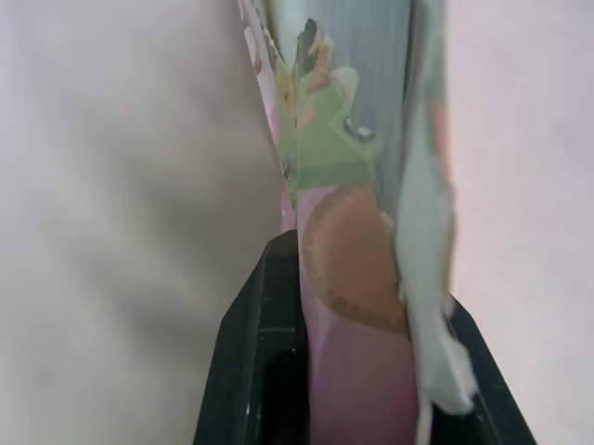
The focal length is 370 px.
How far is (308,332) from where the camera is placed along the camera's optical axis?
0.06m

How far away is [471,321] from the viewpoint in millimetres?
73

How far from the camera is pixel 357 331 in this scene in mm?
60

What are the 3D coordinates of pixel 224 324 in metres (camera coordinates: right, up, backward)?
(-0.013, -0.018, -0.065)

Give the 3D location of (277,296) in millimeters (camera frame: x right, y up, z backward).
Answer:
(-3, -13, -64)

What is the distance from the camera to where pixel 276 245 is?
0.07 metres

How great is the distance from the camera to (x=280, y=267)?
0.07 m

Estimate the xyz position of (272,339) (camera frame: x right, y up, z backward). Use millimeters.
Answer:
(-4, -19, -58)

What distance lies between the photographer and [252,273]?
0.234 ft

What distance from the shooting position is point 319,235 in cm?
6.6

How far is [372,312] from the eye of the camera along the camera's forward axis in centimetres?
6.1

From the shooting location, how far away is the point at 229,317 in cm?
6.6
